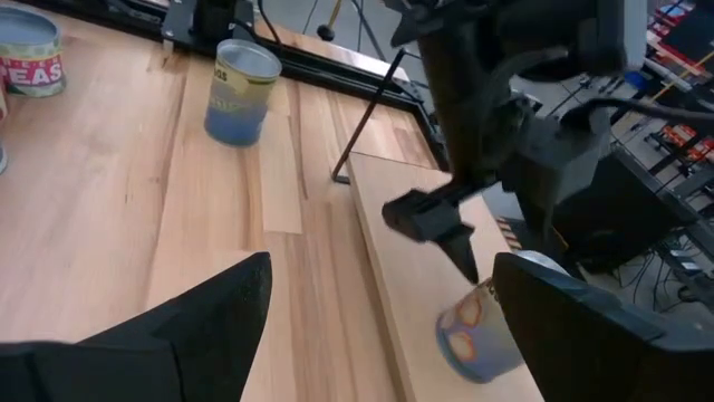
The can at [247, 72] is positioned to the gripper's left.
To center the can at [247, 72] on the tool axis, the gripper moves 0.120m to the left and 0.051m up.
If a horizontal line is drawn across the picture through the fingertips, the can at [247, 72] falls above it.
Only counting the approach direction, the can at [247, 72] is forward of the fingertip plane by 0.293m.
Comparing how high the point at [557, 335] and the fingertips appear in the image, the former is lower.
